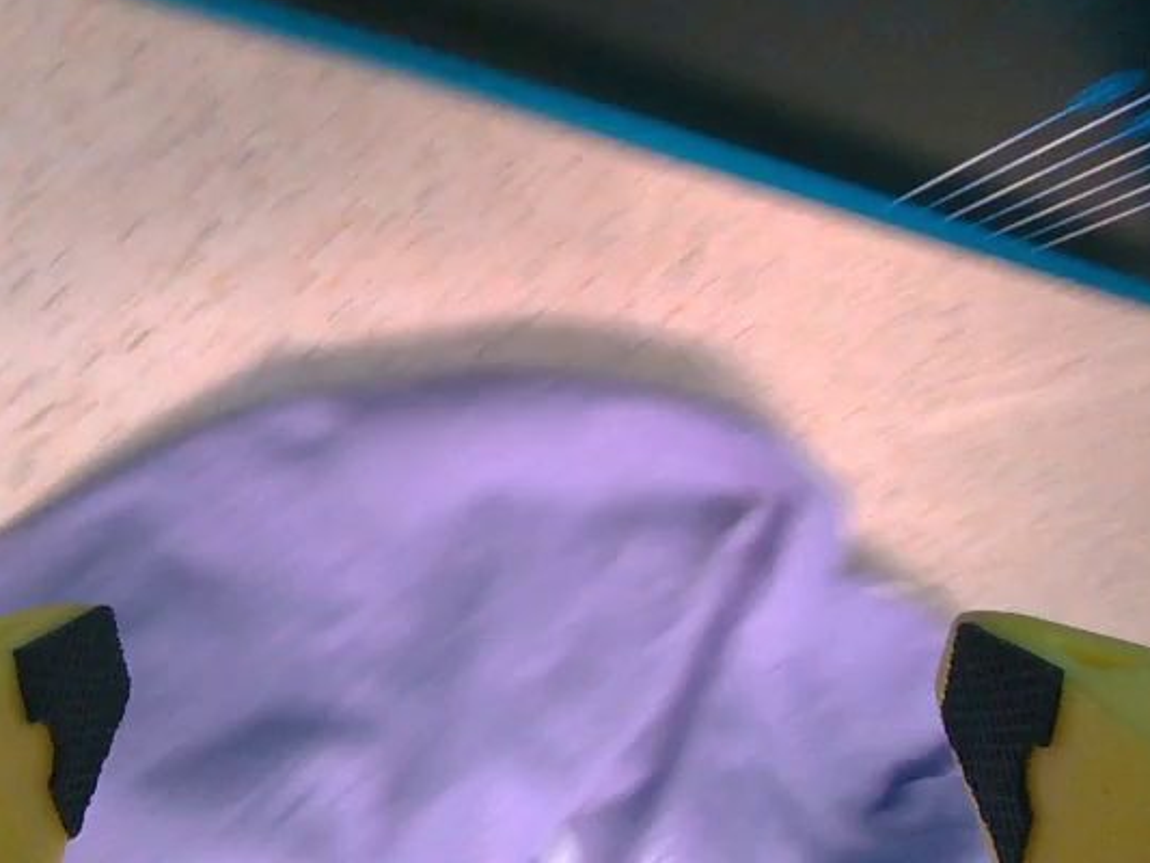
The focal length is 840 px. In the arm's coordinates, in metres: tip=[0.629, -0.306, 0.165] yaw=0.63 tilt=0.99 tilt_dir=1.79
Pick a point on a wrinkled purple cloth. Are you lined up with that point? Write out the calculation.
Wrinkled purple cloth: pixel (473, 620)
Going straight down, the gripper lands at: (241, 672)
Gap right in the picture ~ 0.059 m
Gap up in the picture ~ 0.014 m
Picture right, in the arm's axes = (cos(yaw), sin(yaw)) = (cos(0.63), sin(0.63)) = (0.808, 0.589)
Picture up, in the arm's axes = (-sin(yaw), cos(yaw)) = (-0.589, 0.808)
Move = gap right * picture right + gap up * picture up = 0.059 * (0.808, 0.589) + 0.014 * (-0.589, 0.808) = (0.039, 0.046) m
Goal = tip + move = (0.629, -0.306) + (0.039, 0.046) = (0.668, -0.260) m
Length of the move = sqrt(0.039**2 + 0.046**2) = 0.060 m
Lined up (within 0.02 m)? 0.060 >= 0.02, so no
